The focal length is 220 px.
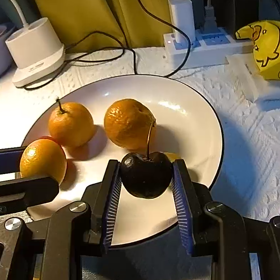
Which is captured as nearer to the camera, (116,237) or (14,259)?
(14,259)

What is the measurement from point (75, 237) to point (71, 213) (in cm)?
1.1

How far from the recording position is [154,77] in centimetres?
22.0

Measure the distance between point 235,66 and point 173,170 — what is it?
182 millimetres

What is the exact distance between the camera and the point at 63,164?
0.478 feet

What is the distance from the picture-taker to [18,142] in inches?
9.30

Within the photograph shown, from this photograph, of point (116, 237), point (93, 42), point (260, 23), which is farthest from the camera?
point (93, 42)

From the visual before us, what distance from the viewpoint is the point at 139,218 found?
0.493 feet

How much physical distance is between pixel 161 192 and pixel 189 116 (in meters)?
0.094

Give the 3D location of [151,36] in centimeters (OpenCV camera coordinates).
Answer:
(1.7, -16.4, 32.4)

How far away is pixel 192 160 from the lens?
16.8cm

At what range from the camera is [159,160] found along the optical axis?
4.57 inches

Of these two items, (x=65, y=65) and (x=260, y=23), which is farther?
(x=65, y=65)

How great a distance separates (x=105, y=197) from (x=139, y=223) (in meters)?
0.064

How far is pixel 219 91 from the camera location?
0.755ft

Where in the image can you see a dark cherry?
[146,174]

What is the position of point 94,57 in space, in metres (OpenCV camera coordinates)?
(-0.078, -0.138, 0.347)

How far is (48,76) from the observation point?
0.329m
